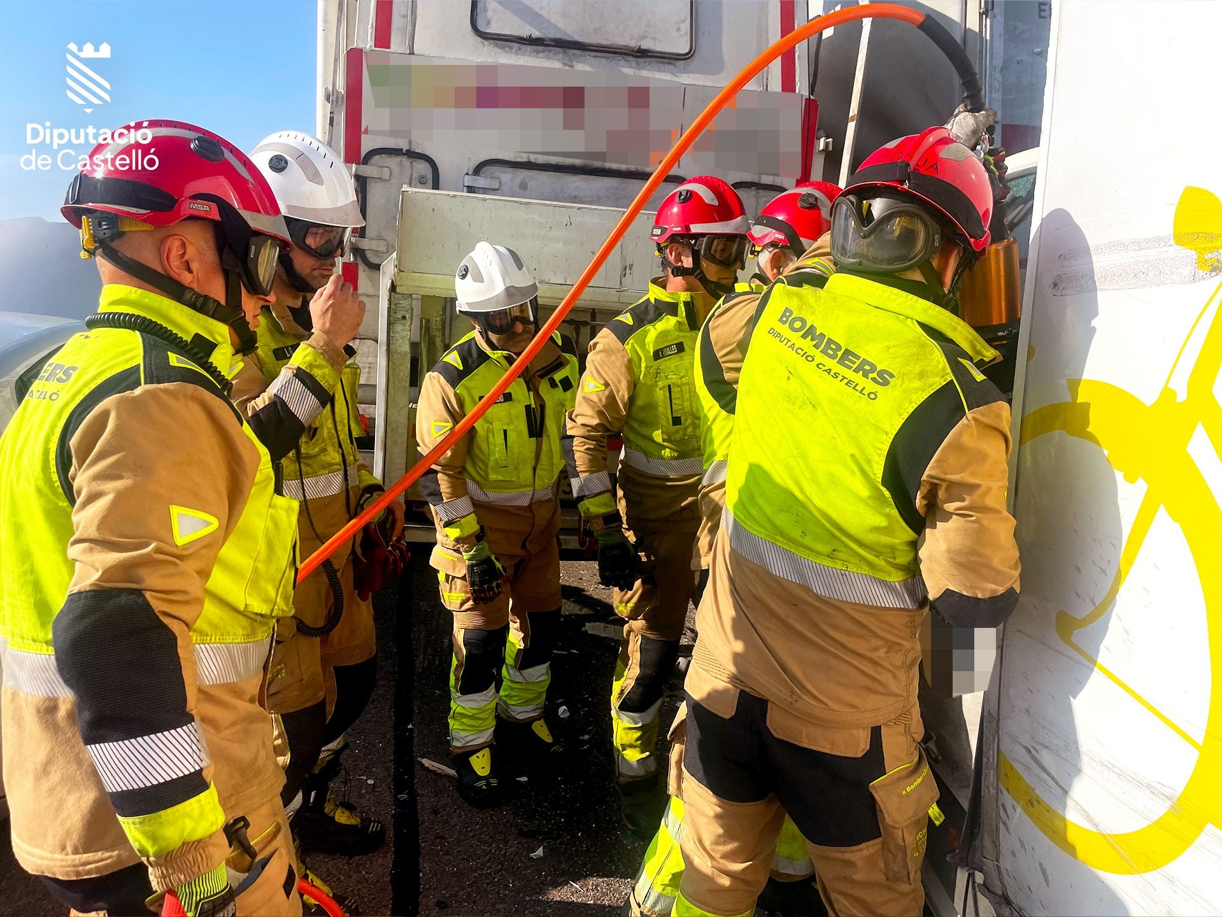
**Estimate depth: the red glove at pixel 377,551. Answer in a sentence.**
Along the camera's viewing axis, the red glove at pixel 377,551 is 226cm out.

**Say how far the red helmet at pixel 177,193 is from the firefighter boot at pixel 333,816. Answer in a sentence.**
The red helmet at pixel 177,193 and the firefighter boot at pixel 333,816 sit about 152cm from each other.

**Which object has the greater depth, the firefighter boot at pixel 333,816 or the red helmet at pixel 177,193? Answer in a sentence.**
Between the firefighter boot at pixel 333,816 and the red helmet at pixel 177,193, the object deeper in the scene is the firefighter boot.

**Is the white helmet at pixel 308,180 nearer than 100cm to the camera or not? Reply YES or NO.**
NO

